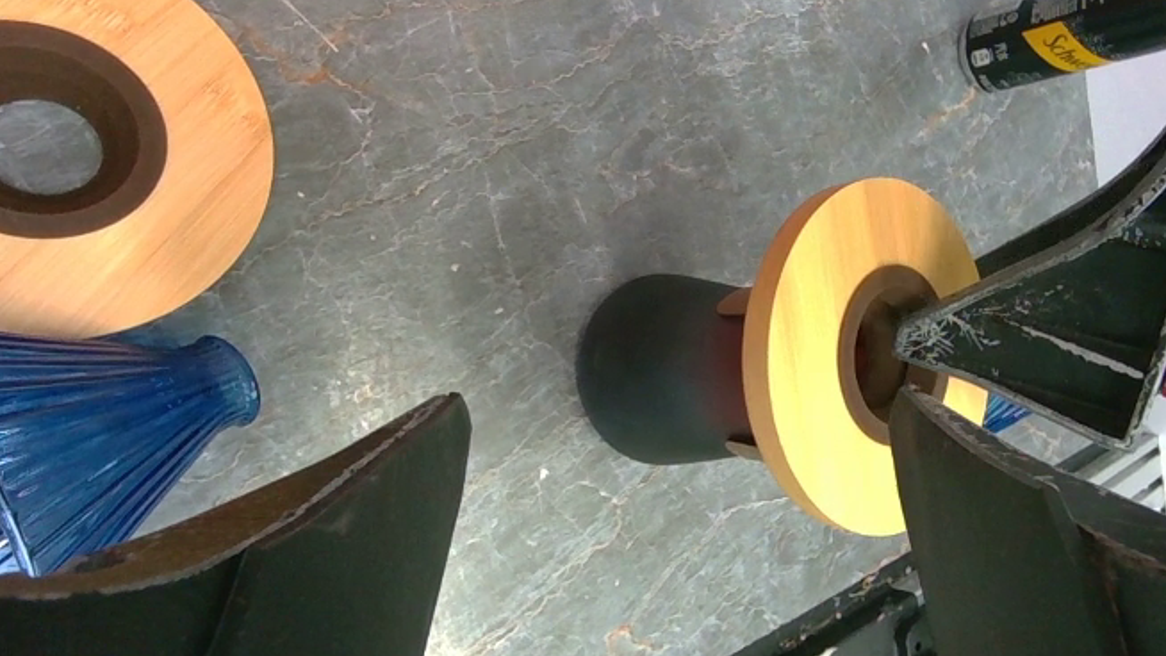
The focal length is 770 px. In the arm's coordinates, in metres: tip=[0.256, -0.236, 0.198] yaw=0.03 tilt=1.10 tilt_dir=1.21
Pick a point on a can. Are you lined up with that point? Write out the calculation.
Can: pixel (1136, 11)
Where the gripper would land, going straight down: (391, 401)
Error right in the image ≈ 0.381 m
Error up in the image ≈ 0.227 m
Image right, in the arm's axes = (cos(yaw), sin(yaw)) = (cos(0.03), sin(0.03)) = (1.000, 0.030)
Image up, in the arm's axes = (-sin(yaw), cos(yaw)) = (-0.030, 1.000)
Move = error right × image right + error up × image up = 0.381 × (1.000, 0.030) + 0.227 × (-0.030, 1.000) = (0.374, 0.238) m
New position = tip + move = (0.256, -0.236) + (0.374, 0.238) = (0.630, 0.002) m
Distance to move = √(0.374² + 0.238²) = 0.443 m
Lined up (within 0.02 m)? 0.443 ≥ 0.02, so no
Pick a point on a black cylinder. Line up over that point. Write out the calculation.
Black cylinder: pixel (658, 350)
Where the gripper would land, going straight down: (391, 401)
Error right in the image ≈ 0.090 m
Error up in the image ≈ 0.020 m
Image right, in the arm's axes = (cos(yaw), sin(yaw)) = (cos(0.03), sin(0.03)) = (1.000, 0.030)
Image up, in the arm's axes = (-sin(yaw), cos(yaw)) = (-0.030, 1.000)
Move = error right × image right + error up × image up = 0.090 × (1.000, 0.030) + 0.020 × (-0.030, 1.000) = (0.089, 0.023) m
New position = tip + move = (0.256, -0.236) + (0.089, 0.023) = (0.345, -0.213) m
Distance to move = √(0.089² + 0.023²) = 0.092 m
Lined up already (within 0.02 m)? 0.092 ≥ 0.02, so no
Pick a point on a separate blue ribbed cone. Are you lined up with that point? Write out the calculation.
Separate blue ribbed cone: pixel (65, 423)
Where the gripper would land, going straight down: (391, 401)
Error right in the image ≈ -0.098 m
Error up in the image ≈ -0.004 m
Image right, in the arm's axes = (cos(yaw), sin(yaw)) = (cos(0.03), sin(0.03)) = (1.000, 0.030)
Image up, in the arm's axes = (-sin(yaw), cos(yaw)) = (-0.030, 1.000)
Move = error right × image right + error up × image up = -0.098 × (1.000, 0.030) + (-0.004) × (-0.030, 1.000) = (-0.098, -0.007) m
New position = tip + move = (0.256, -0.236) + (-0.098, -0.007) = (0.158, -0.243) m
Distance to move = √((-0.098)² + (-0.007)²) = 0.098 m
Lined up (within 0.02 m)? 0.098 ≥ 0.02, so no
